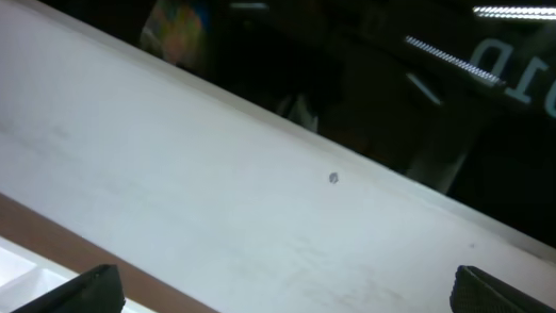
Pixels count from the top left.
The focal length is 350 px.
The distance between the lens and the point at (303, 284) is 26 inches.
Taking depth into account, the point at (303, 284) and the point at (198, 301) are 8 inches apart.
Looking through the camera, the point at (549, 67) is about 24 inches away.
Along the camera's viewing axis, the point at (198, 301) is 26 inches out.
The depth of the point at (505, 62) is 24 inches.
